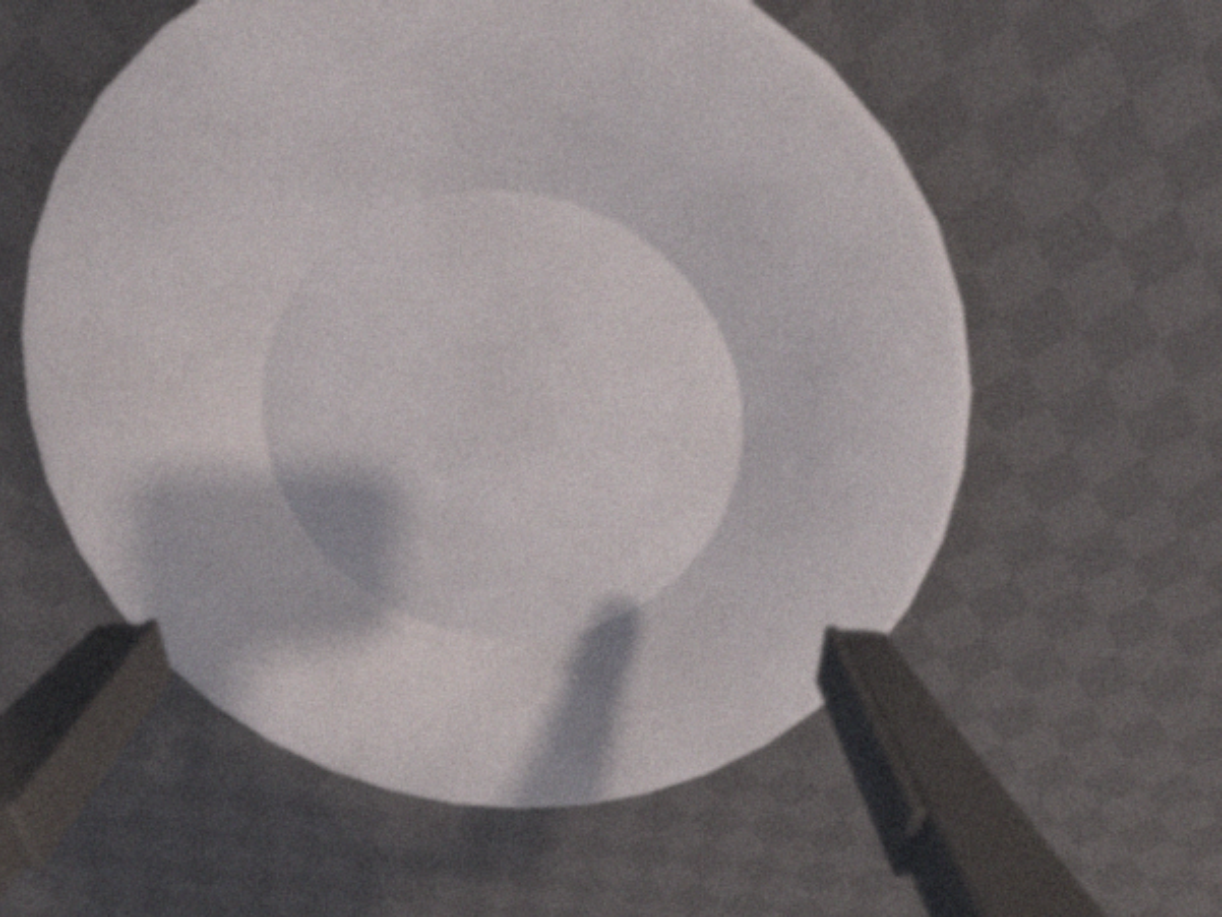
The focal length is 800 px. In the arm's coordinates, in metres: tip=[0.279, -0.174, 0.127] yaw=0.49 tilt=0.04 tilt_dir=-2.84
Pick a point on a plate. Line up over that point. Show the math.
Plate: at (497, 381)
Spot straight below the gripper: (540, 429)
Gap right in the picture ~ -0.009 m
Gap up in the picture ~ 0.011 m
Picture right, in the arm's axes = (cos(yaw), sin(yaw)) = (cos(0.49), sin(0.49)) = (0.882, 0.471)
Picture up, in the arm's axes = (-sin(yaw), cos(yaw)) = (-0.471, 0.882)
Move = gap right * picture right + gap up * picture up = -0.009 * (0.882, 0.471) + 0.011 * (-0.471, 0.882) = (-0.013, 0.005) m
Target = tip + move = (0.279, -0.174) + (-0.013, 0.005) = (0.266, -0.169) m
Distance to move = sqrt((-0.013)**2 + 0.005**2) = 0.014 m
Lined up before the move (within 0.02 m)? 0.014 < 0.02, so yes
